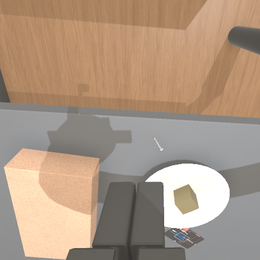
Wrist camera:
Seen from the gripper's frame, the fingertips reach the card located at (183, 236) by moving 0.066 m right, 0.377 m down and 0.219 m forward.
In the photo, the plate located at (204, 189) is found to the right of the gripper.
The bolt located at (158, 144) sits 0.247 m from the gripper's fingertips.
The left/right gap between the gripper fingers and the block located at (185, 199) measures 0.057 m right.
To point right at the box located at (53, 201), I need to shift 0.164 m left and 0.193 m down.
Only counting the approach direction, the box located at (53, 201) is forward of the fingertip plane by 0.167 m.
